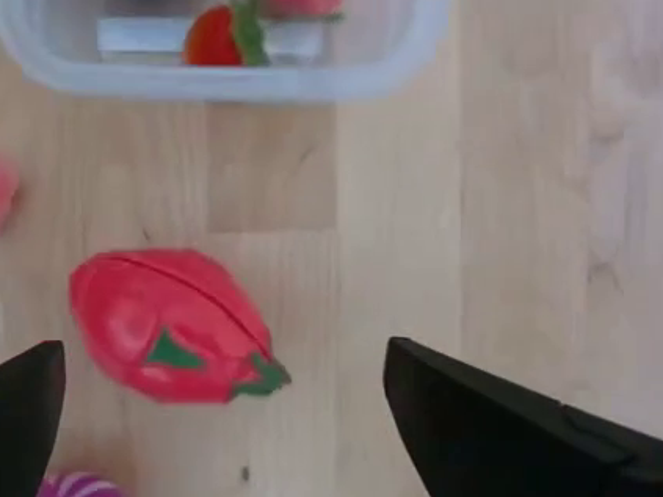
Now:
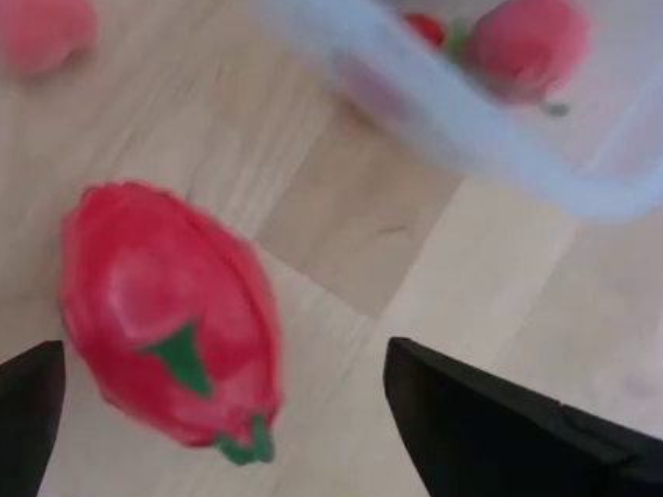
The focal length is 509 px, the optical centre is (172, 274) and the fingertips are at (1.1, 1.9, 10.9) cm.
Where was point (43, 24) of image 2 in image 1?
out of view
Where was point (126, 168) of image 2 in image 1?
[93, 239]
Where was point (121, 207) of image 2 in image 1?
[91, 277]
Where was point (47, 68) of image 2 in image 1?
[3, 220]
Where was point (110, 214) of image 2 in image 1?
[87, 284]
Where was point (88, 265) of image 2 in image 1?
[94, 325]
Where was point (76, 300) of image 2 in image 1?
[99, 351]
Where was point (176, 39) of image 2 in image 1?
[70, 139]
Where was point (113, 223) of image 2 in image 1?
[92, 288]
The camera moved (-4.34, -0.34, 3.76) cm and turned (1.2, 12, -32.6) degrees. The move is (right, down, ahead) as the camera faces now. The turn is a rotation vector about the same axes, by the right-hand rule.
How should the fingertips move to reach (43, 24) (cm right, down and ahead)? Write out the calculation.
In image 1: out of view, so can't triangulate
Depth ≈ 11.9 cm
Right of the camera = (x - centre x) · depth / focal length = (43 - 172) · 11.9 / 509 = -3.0 cm
Down from the camera = (y - centre y) · depth / focal length = (24 - 274) · 11.9 / 509 = -5.8 cm
Offset = (right, down, depth) - fingertips = (-3.0, -5.8, 11.9) - (1.1, 1.9, 10.9) = (-4.1, -7.7, 1.0) cm
Would the fingertips close on that exact spot? no
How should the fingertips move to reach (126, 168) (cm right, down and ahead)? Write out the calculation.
In image 1: (93, 239)
Lens distortion: small
Corrected for the turn = (93, 239) rotated by (-1.2, -12, 32.6) degrees = (15, 178)
Parallax in x = 15 - 126 = -111 px
Pixels from centre = 15 - 172 = -157 px
Depth = (focal length · move right - pixels from centre · move ahead) / parallax = (509 · (-4.34) - (-157) · 3.76) / (-111) = (-2209.06 - (-590.32)) / (-111) = -1618.74 / (-111) = 14.6 cm
Right of the camera = (x - centre x) · depth / focal length = (126 - 172) · 14.6 / 509 = -1.3 cm
Down from the camera = (y - centre y) · depth / focal length = (168 - 274) · 14.6 / 509 = -3.0 cm
Offset = (right, down, depth) - fingertips = (-1.3, -3.0, 14.6) - (1.1, 1.9, 10.9) = (-2.4, -4.9, 3.7) cm
Would the fingertips close on that exact spot? no
